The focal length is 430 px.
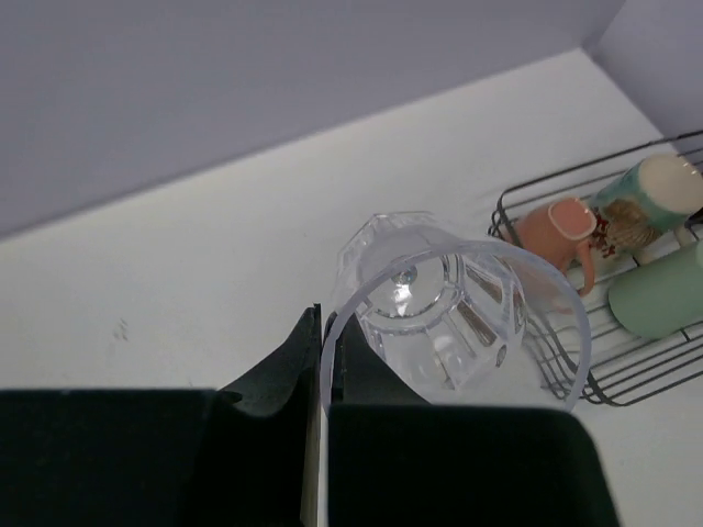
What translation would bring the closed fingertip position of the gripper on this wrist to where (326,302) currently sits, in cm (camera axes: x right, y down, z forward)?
(-2.2, 2.7, 38.0)

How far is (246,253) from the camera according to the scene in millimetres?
545

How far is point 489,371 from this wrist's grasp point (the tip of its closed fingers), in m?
0.068

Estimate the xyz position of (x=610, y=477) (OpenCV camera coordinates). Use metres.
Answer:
(0.293, 0.237, 0.478)

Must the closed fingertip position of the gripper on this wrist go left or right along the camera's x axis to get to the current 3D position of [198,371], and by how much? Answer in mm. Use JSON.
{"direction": "left", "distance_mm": 165}

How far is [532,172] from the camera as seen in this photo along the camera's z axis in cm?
63.8

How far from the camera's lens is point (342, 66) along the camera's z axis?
0.539 meters

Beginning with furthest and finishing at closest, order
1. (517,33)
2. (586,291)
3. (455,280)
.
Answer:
(517,33) → (586,291) → (455,280)

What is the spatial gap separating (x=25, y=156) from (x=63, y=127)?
0.174 feet

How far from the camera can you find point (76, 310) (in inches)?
19.57

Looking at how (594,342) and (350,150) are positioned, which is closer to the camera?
(594,342)

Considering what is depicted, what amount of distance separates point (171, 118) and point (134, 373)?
11.50 inches

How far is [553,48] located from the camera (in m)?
0.725

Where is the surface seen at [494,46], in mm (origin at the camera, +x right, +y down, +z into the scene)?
(219, -332, 643)

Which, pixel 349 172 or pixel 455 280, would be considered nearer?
pixel 455 280

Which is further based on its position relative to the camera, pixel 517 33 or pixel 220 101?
pixel 517 33

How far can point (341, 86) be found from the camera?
571mm

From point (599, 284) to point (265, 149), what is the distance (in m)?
0.493

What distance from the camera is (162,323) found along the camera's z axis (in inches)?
19.71

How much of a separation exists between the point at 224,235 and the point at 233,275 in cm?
5.7

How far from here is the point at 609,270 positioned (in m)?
0.578

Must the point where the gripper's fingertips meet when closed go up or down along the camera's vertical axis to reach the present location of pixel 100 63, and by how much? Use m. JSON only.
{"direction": "up", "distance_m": 0.207}

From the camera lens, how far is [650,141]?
0.687m

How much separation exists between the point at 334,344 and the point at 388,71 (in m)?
0.560

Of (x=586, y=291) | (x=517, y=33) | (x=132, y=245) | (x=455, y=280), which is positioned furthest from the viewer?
(x=517, y=33)

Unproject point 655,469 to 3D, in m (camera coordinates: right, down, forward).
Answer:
(0.349, 0.232, 0.486)

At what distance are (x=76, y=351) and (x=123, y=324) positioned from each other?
56 millimetres
